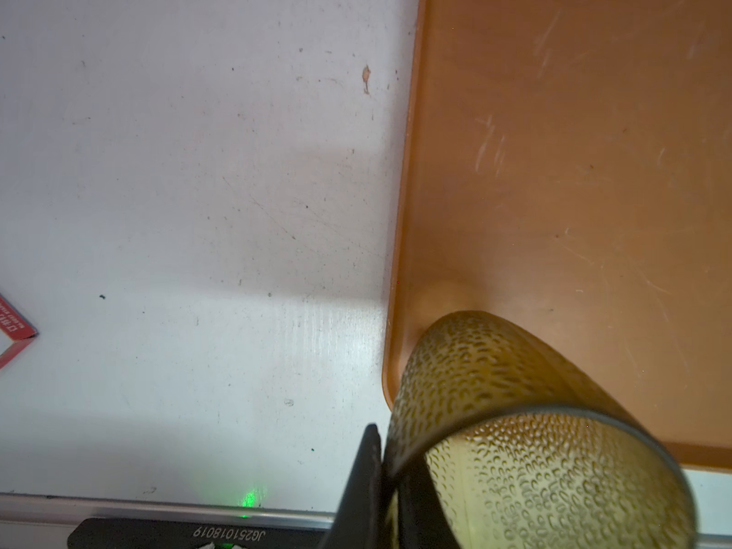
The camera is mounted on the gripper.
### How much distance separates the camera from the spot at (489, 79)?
13.0 centimeters.

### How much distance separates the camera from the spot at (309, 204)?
15.4 centimeters.

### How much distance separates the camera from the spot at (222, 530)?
20.6 centimeters.

